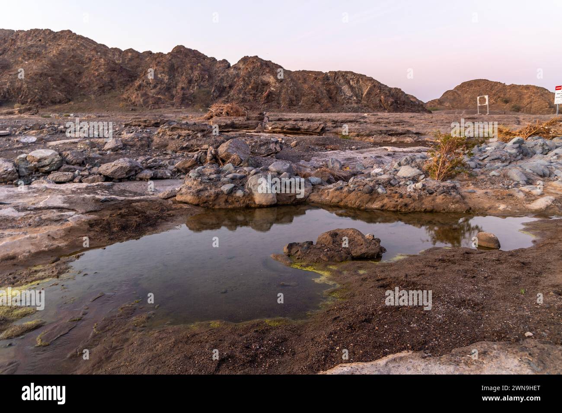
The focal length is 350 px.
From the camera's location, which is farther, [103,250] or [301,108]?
[301,108]

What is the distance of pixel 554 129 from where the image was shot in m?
17.5

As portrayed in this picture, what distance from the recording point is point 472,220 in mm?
7617

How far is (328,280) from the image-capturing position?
16.2ft

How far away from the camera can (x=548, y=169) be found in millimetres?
9656

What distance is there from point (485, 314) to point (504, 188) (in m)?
6.80

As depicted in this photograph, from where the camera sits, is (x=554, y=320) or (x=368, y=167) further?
(x=368, y=167)

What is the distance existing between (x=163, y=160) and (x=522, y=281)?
11281 mm

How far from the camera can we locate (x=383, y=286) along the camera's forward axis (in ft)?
14.3

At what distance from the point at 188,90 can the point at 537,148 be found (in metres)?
40.9

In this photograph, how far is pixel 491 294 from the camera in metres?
3.82

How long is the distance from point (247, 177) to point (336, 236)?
4452 millimetres

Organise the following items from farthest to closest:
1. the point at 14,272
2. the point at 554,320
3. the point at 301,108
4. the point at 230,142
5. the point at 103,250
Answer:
the point at 301,108, the point at 230,142, the point at 103,250, the point at 14,272, the point at 554,320

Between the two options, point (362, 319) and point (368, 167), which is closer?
point (362, 319)

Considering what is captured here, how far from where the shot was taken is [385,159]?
45.9 ft

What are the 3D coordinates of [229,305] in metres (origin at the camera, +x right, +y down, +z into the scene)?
(-0.63, 1.22, 4.27)

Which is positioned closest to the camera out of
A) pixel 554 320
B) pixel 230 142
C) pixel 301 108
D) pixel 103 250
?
pixel 554 320

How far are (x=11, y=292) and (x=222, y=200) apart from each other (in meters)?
5.01

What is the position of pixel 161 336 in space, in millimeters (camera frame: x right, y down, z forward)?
(-1227, 1328, 3547)

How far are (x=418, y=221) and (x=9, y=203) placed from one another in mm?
9348

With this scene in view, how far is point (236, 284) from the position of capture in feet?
15.8

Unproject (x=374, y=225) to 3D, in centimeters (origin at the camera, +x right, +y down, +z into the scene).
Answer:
(203, 42, 756)

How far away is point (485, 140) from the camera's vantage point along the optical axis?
45.8ft
